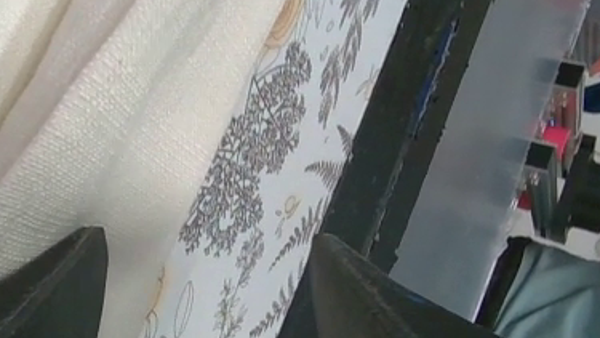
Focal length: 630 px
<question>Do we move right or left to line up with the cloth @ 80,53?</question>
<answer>Easy: left.</answer>
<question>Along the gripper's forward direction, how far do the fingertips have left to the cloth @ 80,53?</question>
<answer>I'd say 1.6 cm.</answer>
